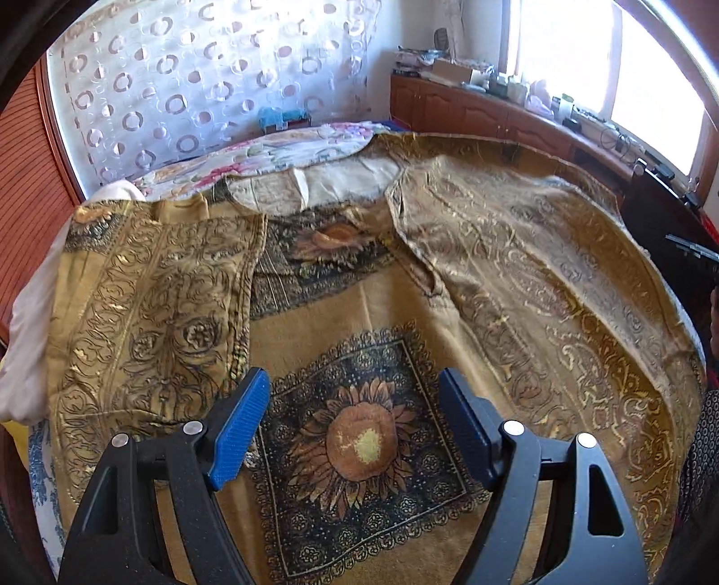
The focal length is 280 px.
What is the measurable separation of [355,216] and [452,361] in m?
0.126

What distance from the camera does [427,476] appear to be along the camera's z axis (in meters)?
0.097

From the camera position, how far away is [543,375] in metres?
0.123

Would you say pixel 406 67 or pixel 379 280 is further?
pixel 406 67

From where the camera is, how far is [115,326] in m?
0.134

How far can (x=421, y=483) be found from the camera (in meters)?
0.095

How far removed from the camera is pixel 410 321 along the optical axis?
142mm

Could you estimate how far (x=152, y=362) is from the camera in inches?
5.00

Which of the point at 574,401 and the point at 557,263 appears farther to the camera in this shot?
the point at 557,263

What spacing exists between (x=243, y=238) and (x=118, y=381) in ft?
0.437

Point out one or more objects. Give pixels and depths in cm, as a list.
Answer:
- mustard-gold garment [360, 324]: 14.3 cm
- floral bedspread [287, 149]: 101.2 cm
- sunflower panel [362, 448]: 10.5 cm

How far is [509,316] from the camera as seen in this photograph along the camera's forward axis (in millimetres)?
147

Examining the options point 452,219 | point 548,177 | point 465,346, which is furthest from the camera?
point 548,177

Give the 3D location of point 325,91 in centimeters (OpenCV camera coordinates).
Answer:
(-19.3, -151.7, 157.1)

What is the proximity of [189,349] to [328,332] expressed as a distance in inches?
3.03

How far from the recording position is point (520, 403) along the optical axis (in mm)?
114

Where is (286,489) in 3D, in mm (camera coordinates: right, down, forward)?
(-27, 76, 94)

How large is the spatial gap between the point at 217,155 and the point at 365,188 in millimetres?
1159
